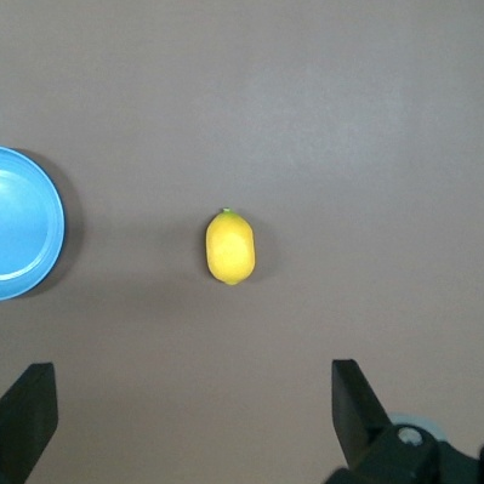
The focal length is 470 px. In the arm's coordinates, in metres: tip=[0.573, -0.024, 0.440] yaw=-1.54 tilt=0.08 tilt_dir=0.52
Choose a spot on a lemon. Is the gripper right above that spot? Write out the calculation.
Lemon: at (232, 246)
Where the gripper would land: (226, 232)
Offset right in the picture ≈ 0.007 m
Offset up in the picture ≈ -0.016 m
Picture right, in the arm's axes = (cos(yaw), sin(yaw)) = (cos(-1.54), sin(-1.54)) = (0.031, -1.000)
Picture up, in the arm's axes = (-sin(yaw), cos(yaw)) = (1.000, 0.031)
Move = offset right * picture right + offset up * picture up = 0.007 * (0.031, -1.000) + (-0.016) * (1.000, 0.031) = (-0.016, -0.007) m
Target = tip + move = (0.573, -0.024) + (-0.016, -0.007) = (0.557, -0.031) m
Length of the move = sqrt((-0.016)^2 + (-0.007)^2) = 0.017 m
Lined up (within 0.02 m)? 0.017 < 0.02, so yes
